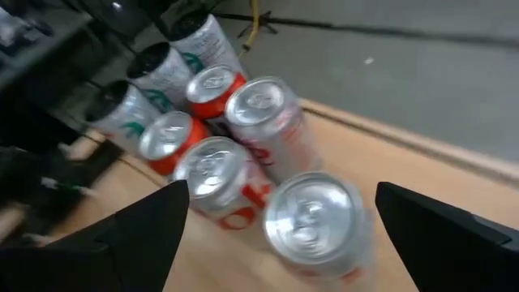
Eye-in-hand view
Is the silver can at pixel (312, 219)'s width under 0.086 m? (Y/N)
Y.

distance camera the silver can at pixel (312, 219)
15.0 cm.

